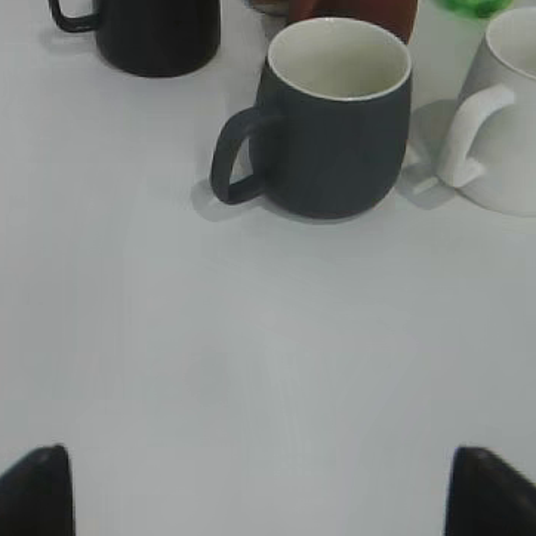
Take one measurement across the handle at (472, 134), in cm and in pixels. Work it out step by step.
Actual size ~ 5.7 cm
Opposite edges: (452, 185), (493, 86)
Apparent size = sqrt((493 - 452)**2 + (185 - 86)**2) = 107 px
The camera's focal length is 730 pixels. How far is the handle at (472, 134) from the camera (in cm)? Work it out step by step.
Depth = focal length * actual size / apparent size = 730 * 5.7 / 107 = 38.9 cm
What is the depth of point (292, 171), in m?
0.39
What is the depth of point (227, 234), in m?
0.41
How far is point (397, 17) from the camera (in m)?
0.49
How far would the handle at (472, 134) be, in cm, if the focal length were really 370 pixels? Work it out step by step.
Depth = focal length * actual size / apparent size = 370 * 5.7 / 107 = 19.7 cm
